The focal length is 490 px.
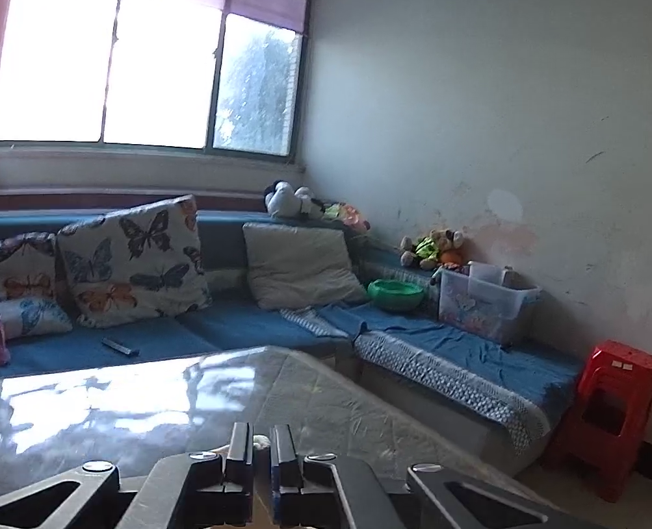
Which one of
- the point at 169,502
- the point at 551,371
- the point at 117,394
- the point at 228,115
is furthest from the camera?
the point at 228,115

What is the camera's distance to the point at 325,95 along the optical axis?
3142mm

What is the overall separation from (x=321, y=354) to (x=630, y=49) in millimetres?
1920

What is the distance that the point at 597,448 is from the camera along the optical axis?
61.18 inches

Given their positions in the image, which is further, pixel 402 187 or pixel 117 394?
pixel 402 187

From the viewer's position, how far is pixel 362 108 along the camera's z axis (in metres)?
2.909

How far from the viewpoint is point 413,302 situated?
2.245m

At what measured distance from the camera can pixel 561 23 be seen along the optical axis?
1.910m

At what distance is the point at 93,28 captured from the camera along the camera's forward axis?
7.634ft

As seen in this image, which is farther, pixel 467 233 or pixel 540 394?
pixel 467 233

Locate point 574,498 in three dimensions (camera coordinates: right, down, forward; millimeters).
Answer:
(967, 831, 1488)

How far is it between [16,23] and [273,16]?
1686 millimetres

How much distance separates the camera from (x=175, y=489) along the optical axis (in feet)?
0.283

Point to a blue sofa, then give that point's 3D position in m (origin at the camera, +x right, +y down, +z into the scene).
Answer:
[194,329], at (-0.489, 0.239, 1.746)

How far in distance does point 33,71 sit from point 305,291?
6.332ft

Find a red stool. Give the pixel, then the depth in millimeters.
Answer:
(610, 413), 1613 millimeters

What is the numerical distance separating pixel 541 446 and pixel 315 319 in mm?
1077

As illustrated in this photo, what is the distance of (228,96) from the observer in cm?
299.8

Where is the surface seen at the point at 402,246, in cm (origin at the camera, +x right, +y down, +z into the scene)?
(40.2, -9.6, 254.4)
